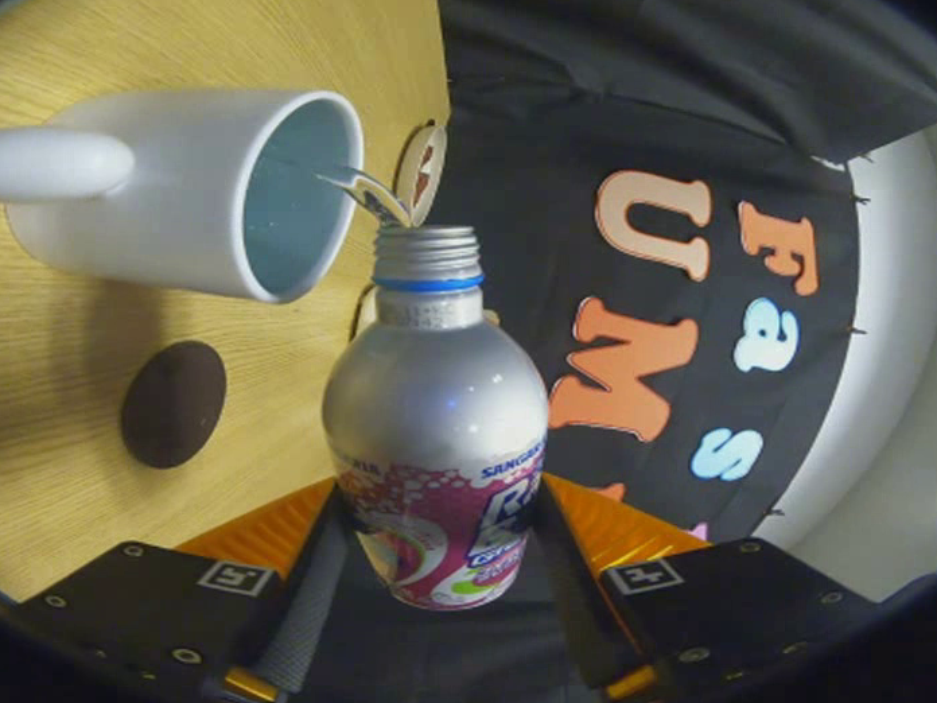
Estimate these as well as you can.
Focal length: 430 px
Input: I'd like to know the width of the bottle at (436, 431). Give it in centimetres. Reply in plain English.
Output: From the image, the width of the bottle at (436, 431) is estimated at 6 centimetres.
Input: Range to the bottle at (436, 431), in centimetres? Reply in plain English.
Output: The bottle at (436, 431) has a depth from the camera of 10 centimetres.
